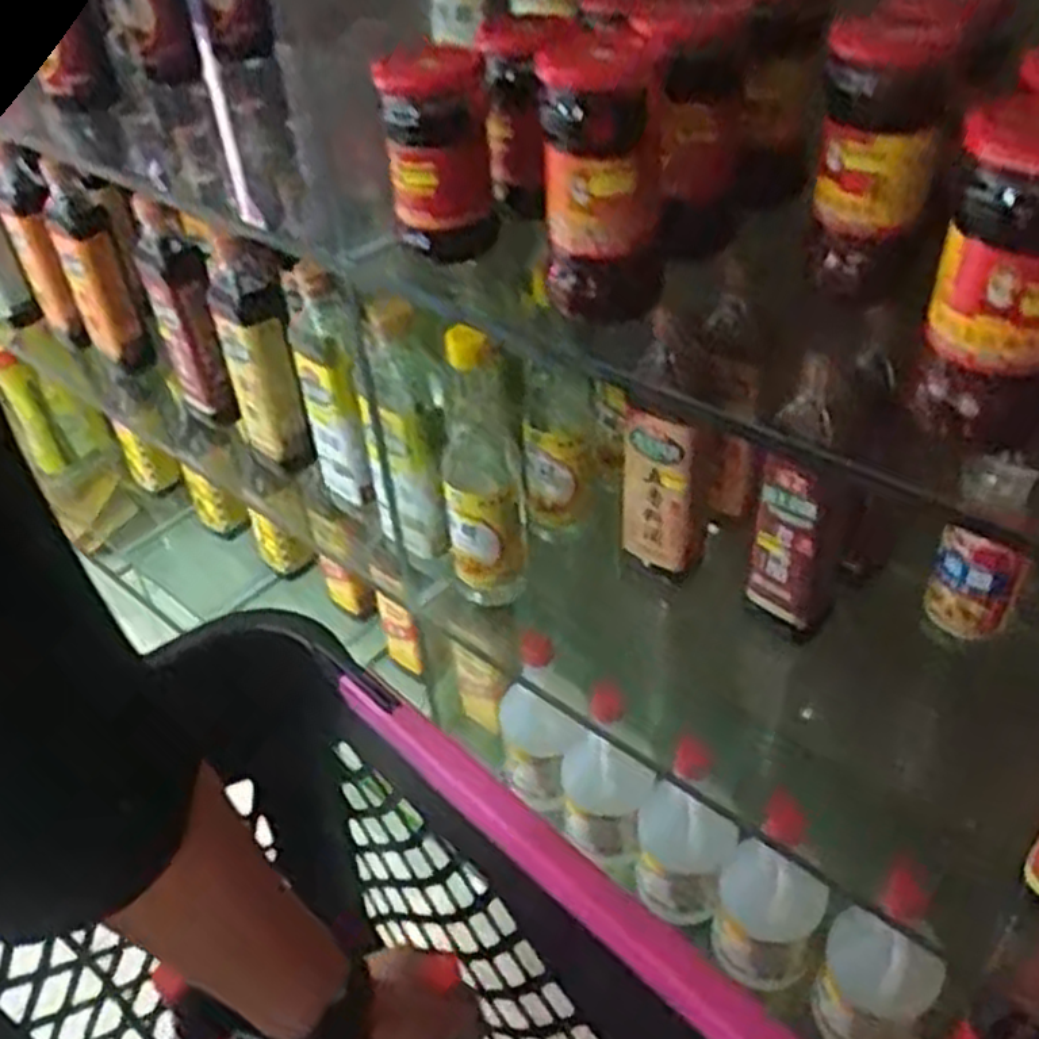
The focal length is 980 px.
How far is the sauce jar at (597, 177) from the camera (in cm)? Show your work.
Edge pixels: (593, 30), (609, 323)
True size: about 15.2 cm
Size in pixels = sqrt((609 - 593)^2 + (323 - 30)^2) = 293 px
Depth = focal length * true size / size in pixels = 980 * 15.2 / 293 = 50.8 cm
